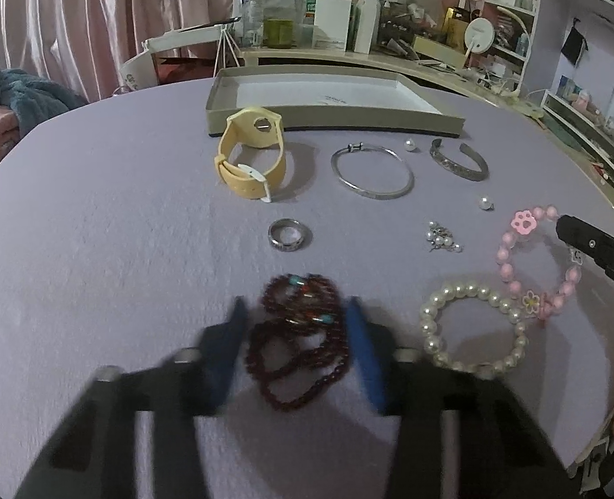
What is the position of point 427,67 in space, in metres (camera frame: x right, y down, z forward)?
(0.424, -0.617, 0.716)

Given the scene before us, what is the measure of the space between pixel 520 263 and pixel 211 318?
0.21 meters

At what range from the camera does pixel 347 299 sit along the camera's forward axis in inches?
5.34

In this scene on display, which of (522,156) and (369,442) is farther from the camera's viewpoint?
(522,156)

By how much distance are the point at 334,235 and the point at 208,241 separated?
0.249 feet

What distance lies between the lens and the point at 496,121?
1.262 ft

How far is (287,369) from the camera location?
0.365 ft

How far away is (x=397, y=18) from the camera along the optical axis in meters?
0.74

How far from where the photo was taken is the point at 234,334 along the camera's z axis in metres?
0.10

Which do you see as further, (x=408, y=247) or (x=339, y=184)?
(x=339, y=184)

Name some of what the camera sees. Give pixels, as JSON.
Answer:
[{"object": "dark red bead bracelet", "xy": [299, 339]}]

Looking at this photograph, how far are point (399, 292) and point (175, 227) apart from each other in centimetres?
14.1

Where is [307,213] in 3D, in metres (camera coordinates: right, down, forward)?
(0.000, -0.023, 0.176)

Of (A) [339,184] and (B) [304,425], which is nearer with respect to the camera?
(B) [304,425]

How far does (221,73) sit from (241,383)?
391 millimetres

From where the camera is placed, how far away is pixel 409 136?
26.7cm

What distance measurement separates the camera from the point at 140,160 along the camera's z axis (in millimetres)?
209

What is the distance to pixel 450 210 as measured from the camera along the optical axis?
191 mm
